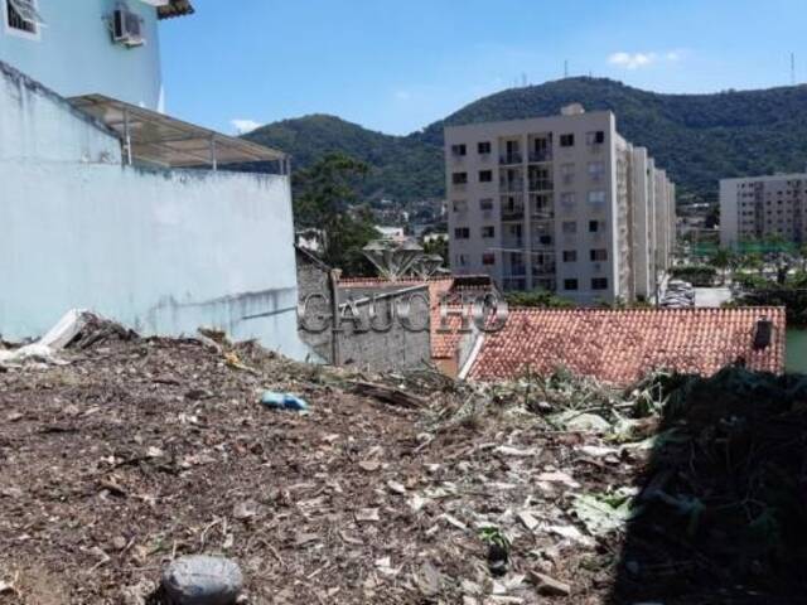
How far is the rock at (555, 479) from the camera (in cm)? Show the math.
Opposite edges: (535, 476), (580, 485)
Physical size ≈ 29.4 cm
Apparent size = √((580 − 535)² + (485 − 476)²) = 46 px
Focal length ≈ 800 px
Depth = focal length × physical size / apparent size = 800 × 29.4 / 46 = 511.3 cm
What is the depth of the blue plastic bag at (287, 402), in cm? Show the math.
Opposite edges: (260, 399), (307, 405)
Physical size ≈ 38.9 cm
Apparent size = √((307 − 260)² + (405 − 399)²) = 47 px
Depth = focal length × physical size / apparent size = 800 × 38.9 / 47 = 662.1 cm
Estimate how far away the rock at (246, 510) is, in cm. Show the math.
Opposite edges: (233, 510), (256, 510)
Physical size ≈ 13.4 cm
Apparent size = 256 − 233 = 23 px
Depth = focal length × physical size / apparent size = 800 × 13.4 / 23 = 466.1 cm
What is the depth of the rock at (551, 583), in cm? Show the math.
Opposite edges: (529, 573), (570, 591)
Physical size ≈ 22.7 cm
Apparent size = √((570 − 529)² + (591 − 573)²) = 45 px
Depth = focal length × physical size / apparent size = 800 × 22.7 / 45 = 403.6 cm
